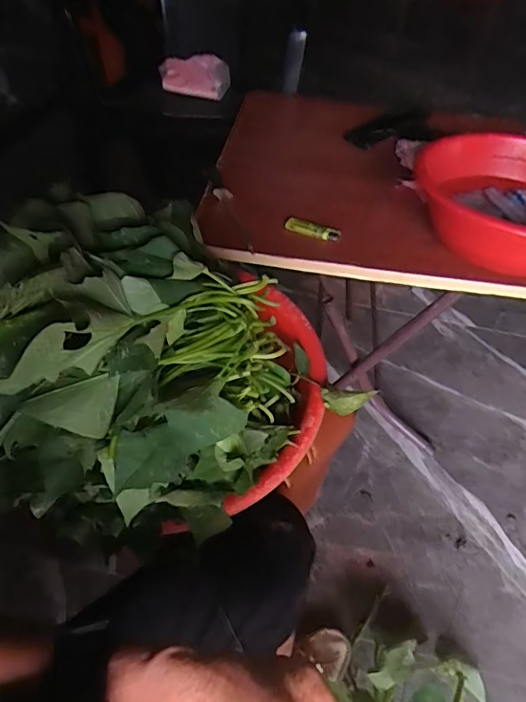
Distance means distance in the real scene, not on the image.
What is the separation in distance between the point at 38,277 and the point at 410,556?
2.379 ft

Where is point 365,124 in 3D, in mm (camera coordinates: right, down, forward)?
(175, -387, 841)

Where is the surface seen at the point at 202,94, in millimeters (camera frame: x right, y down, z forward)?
(-115, -483, 929)

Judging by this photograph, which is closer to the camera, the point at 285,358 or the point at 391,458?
the point at 285,358

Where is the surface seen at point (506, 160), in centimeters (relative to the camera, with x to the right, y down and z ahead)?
(36.2, -28.3, 73.3)

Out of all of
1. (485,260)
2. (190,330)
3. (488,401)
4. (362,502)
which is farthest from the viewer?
(488,401)

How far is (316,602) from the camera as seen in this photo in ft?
2.473

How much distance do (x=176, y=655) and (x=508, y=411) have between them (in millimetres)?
912

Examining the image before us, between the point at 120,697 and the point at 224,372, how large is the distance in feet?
0.764

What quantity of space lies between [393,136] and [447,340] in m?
0.487

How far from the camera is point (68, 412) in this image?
15.16 inches

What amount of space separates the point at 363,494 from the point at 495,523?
0.762ft

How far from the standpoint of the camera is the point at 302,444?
1.546 ft

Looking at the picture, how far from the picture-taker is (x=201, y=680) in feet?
0.956

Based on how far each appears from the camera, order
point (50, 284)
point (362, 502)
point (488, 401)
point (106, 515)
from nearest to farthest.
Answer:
point (50, 284) → point (106, 515) → point (362, 502) → point (488, 401)

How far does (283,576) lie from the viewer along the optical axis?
0.432m

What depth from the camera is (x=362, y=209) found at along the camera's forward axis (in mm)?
714

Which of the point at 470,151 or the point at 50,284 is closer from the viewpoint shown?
the point at 50,284

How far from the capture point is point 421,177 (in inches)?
28.64

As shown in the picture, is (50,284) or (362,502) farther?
(362,502)

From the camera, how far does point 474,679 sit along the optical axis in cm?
67.8

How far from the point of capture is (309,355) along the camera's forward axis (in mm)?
543

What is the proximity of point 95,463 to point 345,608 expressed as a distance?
20.64 inches
